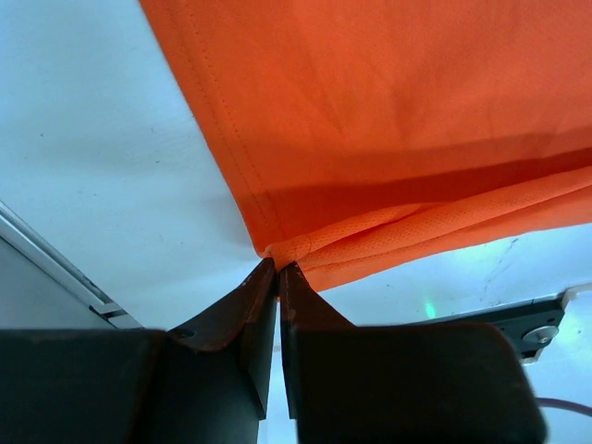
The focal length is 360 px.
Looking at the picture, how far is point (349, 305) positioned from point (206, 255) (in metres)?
0.12

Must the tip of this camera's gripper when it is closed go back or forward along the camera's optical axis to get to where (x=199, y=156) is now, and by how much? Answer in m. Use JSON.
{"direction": "forward", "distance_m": 0.026}

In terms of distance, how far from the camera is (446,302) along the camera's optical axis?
28.4 centimetres

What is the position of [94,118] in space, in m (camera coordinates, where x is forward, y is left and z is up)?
(0.158, 0.086, 0.048)

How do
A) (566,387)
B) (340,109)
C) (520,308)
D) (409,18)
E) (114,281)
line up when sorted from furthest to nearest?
(566,387)
(520,308)
(114,281)
(340,109)
(409,18)

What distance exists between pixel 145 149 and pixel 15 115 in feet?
0.18

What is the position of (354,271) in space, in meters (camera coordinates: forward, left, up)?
(0.206, -0.037, -0.025)

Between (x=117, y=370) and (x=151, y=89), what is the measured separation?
0.474 ft

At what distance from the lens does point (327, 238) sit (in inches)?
6.59

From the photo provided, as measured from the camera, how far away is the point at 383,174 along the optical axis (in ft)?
0.61

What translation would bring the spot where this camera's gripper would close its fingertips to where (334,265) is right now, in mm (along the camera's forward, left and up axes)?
(44, -29, -4)

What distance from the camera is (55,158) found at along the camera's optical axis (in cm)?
17.0

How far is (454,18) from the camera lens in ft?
0.46

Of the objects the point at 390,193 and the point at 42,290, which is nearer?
the point at 390,193

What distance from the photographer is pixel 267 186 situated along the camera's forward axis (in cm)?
18.8

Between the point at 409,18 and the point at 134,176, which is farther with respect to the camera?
the point at 134,176

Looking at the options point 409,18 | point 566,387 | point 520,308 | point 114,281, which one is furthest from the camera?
point 566,387

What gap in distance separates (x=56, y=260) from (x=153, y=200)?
0.282 feet

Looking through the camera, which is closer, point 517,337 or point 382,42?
point 382,42

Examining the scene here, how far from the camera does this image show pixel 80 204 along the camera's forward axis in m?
0.19

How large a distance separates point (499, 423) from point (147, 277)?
0.777 feet

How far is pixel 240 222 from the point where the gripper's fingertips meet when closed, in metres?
0.07

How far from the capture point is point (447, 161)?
184 millimetres

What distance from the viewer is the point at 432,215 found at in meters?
0.18

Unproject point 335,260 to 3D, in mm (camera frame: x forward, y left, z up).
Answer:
(180, -23, -17)

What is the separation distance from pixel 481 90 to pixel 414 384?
0.17 metres

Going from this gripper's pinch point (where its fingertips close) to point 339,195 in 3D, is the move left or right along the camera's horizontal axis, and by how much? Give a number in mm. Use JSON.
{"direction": "right", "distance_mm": 32}
